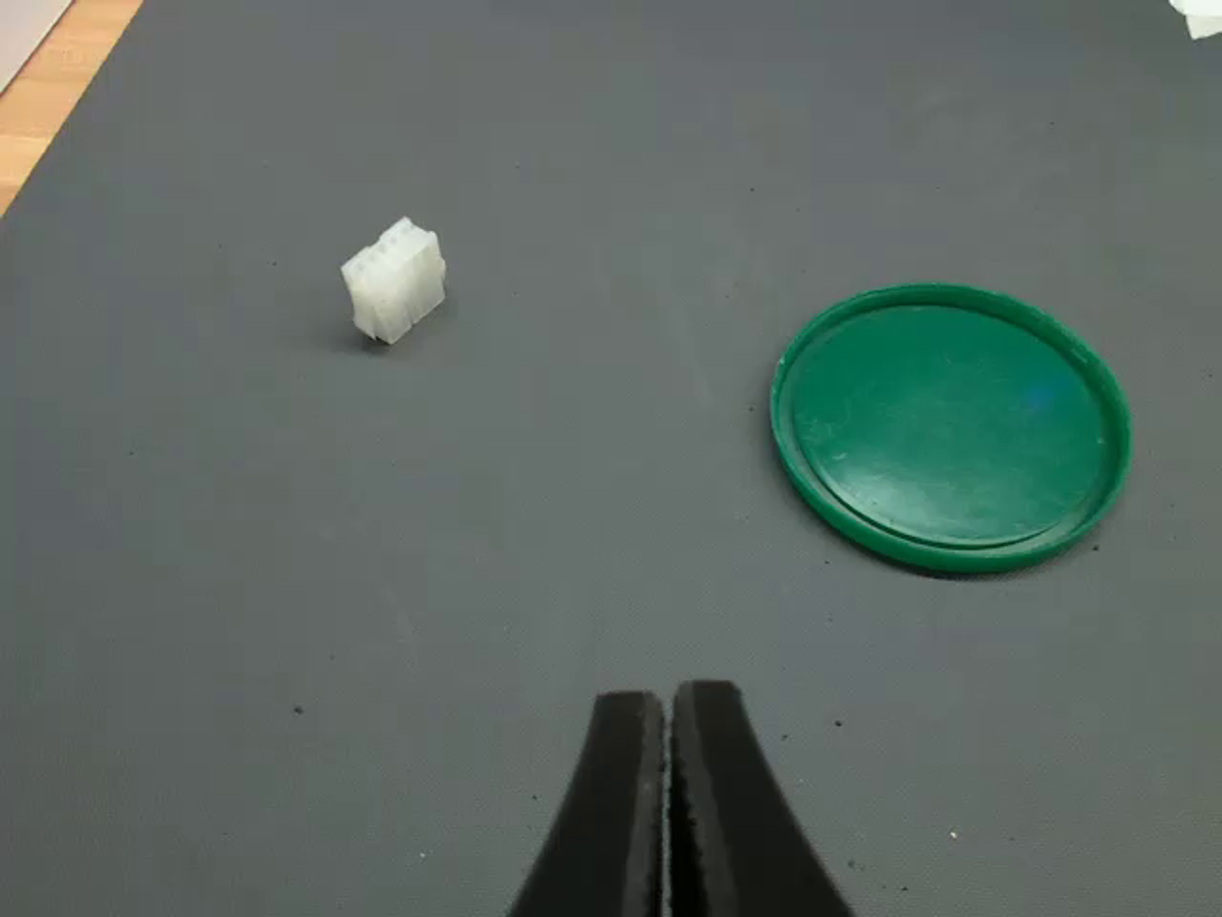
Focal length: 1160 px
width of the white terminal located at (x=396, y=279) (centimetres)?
3.0 centimetres
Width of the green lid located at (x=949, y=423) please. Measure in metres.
0.086 metres
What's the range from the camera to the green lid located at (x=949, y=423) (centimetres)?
29.1 centimetres
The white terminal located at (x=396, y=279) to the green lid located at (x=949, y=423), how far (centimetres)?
15.1 centimetres
